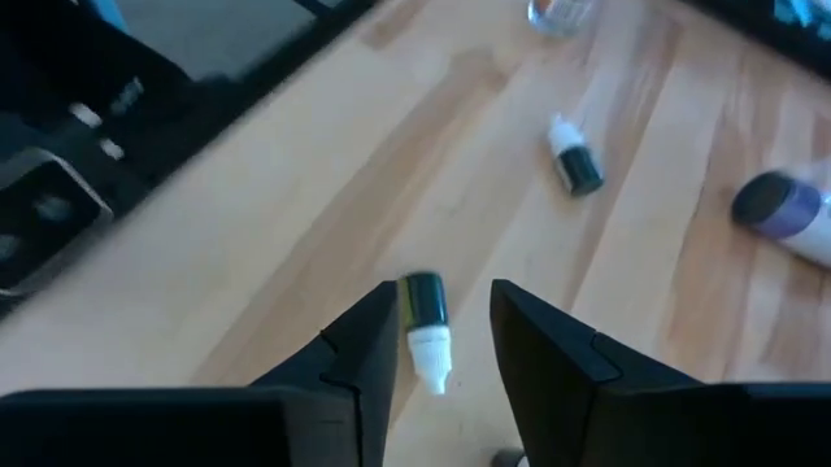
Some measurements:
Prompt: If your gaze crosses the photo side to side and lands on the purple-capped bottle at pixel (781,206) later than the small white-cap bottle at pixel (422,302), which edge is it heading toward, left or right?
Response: Right.

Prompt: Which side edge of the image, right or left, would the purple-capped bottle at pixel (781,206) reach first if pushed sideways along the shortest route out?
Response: Right.

